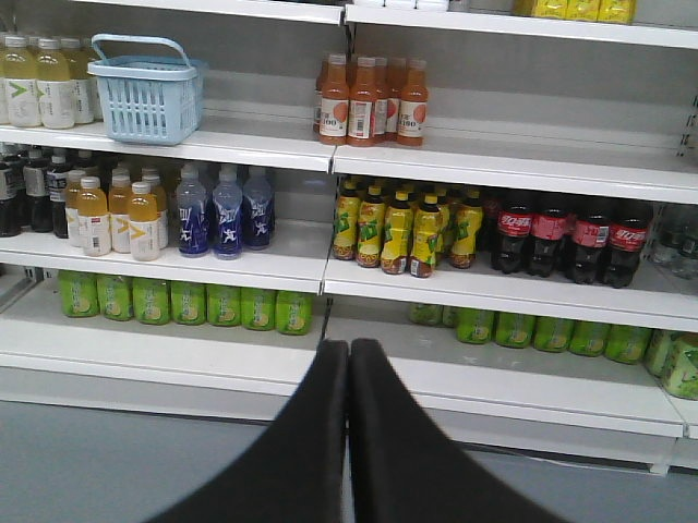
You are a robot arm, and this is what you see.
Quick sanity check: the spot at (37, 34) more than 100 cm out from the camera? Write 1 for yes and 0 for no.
1

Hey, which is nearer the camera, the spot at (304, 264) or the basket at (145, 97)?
basket at (145, 97)

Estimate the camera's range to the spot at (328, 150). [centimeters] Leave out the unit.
120.7

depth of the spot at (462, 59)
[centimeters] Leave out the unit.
138.8

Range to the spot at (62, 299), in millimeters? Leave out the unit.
1485

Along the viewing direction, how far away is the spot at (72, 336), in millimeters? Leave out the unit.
1427

